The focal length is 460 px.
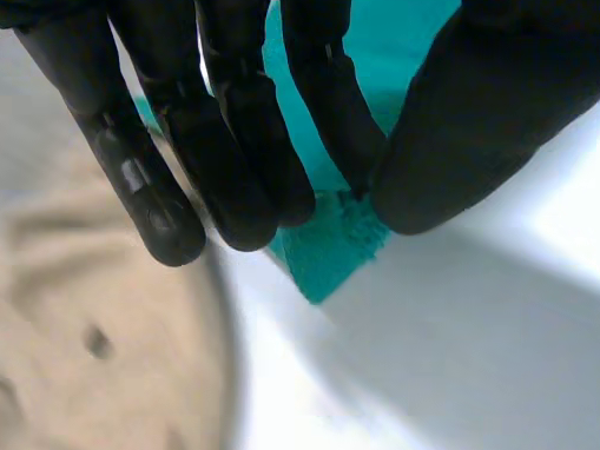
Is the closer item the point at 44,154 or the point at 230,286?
the point at 230,286

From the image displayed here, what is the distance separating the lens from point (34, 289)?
280 mm

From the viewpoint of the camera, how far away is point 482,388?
171mm

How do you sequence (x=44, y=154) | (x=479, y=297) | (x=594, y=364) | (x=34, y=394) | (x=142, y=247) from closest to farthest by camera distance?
(x=594, y=364), (x=479, y=297), (x=142, y=247), (x=34, y=394), (x=44, y=154)

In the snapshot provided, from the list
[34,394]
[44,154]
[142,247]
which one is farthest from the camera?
[44,154]

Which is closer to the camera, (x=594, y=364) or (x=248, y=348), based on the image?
(x=594, y=364)

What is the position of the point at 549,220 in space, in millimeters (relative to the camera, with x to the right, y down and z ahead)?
(100, -2, 185)

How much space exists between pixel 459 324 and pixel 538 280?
0.03m

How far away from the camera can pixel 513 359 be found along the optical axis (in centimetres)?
16.9

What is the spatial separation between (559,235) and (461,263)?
0.04 metres

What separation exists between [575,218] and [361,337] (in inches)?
4.00

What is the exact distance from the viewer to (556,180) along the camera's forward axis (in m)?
0.19

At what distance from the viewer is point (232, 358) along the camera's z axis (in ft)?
0.83

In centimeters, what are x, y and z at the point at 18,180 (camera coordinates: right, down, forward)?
(-37.7, -5.9, 61.5)

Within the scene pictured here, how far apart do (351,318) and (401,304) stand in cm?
2.7

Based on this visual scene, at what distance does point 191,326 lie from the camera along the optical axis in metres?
0.24

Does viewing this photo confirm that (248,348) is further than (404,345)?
Yes

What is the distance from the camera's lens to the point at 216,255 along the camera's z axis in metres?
0.33

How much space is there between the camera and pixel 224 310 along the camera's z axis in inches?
11.16

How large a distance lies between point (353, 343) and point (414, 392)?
0.04 meters

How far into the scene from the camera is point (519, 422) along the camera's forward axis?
15.9 centimetres

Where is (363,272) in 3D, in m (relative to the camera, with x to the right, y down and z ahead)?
(0.031, 0.024, 0.228)

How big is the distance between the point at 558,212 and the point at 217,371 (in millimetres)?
176
